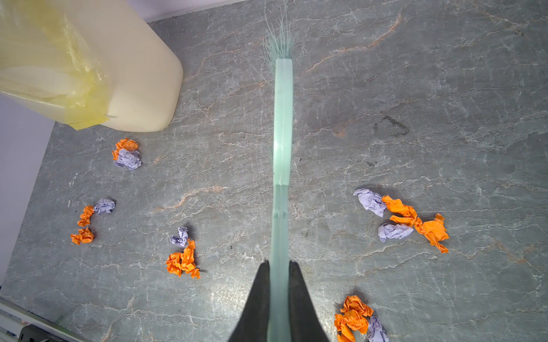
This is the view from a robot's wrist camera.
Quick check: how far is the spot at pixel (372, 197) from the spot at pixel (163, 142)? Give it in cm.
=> About 42.4 cm, straight-line.
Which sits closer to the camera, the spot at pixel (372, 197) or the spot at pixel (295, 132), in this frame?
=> The nearer one is the spot at pixel (372, 197).
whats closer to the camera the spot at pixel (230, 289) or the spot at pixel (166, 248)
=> Pretty sure it's the spot at pixel (230, 289).
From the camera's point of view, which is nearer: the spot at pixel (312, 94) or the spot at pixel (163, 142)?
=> The spot at pixel (312, 94), by the look of it.
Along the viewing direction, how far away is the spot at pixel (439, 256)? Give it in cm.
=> It's 25.1 cm away.
